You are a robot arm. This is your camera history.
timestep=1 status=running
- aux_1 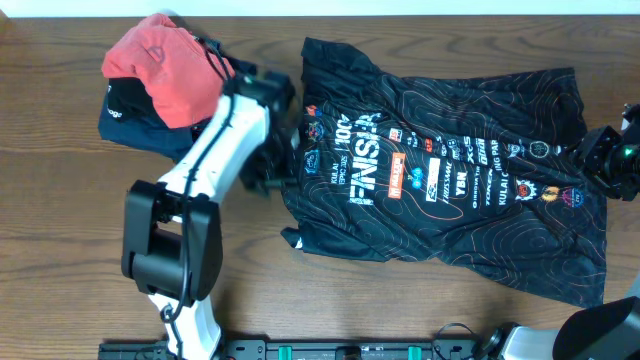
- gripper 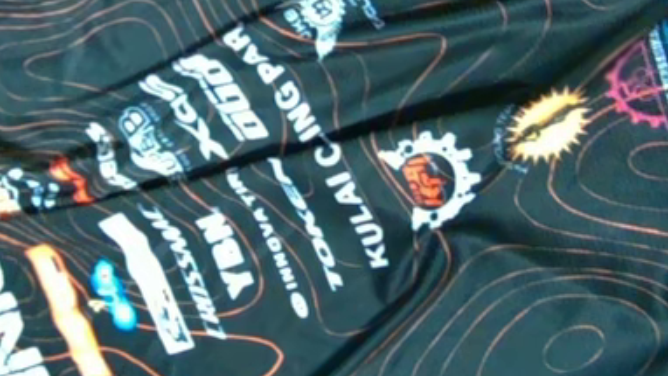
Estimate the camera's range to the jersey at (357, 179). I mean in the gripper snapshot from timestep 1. 29.2 cm
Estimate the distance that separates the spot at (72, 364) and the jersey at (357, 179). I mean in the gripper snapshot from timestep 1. 24.7 cm
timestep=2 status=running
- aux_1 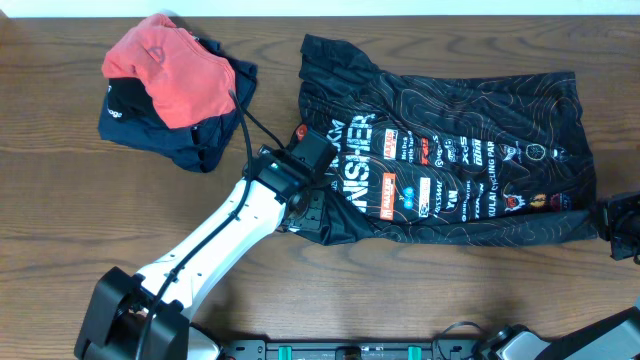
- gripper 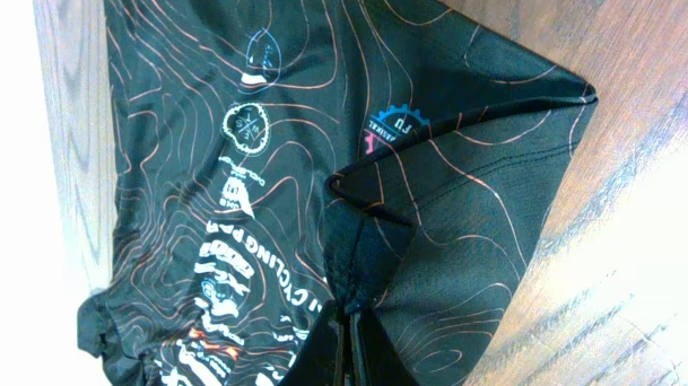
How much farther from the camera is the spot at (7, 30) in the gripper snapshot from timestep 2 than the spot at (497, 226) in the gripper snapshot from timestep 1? 12.6 cm
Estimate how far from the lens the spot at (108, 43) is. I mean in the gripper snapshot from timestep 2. 34.1 cm
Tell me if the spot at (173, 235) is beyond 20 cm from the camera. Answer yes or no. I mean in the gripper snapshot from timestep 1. yes
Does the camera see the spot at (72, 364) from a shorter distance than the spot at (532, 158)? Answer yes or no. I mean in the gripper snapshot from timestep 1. no
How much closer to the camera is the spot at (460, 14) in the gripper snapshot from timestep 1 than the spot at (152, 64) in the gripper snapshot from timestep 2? 4.3 cm
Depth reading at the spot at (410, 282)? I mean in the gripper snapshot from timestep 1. 29.3 cm
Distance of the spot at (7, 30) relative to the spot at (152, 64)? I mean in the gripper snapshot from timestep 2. 23.8 cm
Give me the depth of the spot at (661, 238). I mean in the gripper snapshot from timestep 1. 25.5 cm
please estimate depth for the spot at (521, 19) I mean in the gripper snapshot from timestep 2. 15.8 cm
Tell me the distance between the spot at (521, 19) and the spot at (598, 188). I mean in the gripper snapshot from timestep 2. 8.1 cm
